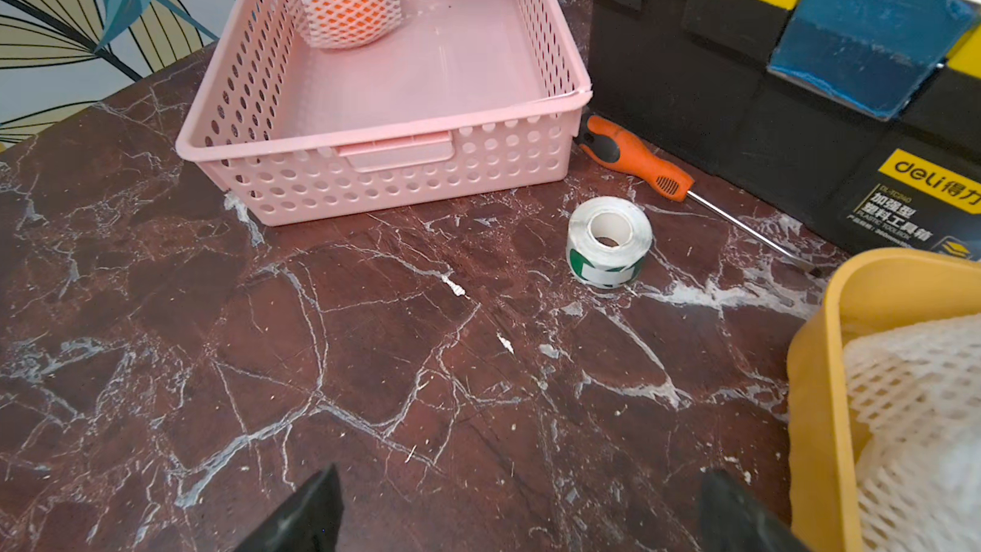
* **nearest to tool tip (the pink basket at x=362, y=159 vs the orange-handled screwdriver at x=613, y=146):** pink basket
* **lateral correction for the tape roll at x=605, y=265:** right
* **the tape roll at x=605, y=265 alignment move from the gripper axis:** right by 2.1 inches and down by 1.2 inches
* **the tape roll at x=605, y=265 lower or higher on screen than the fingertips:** higher
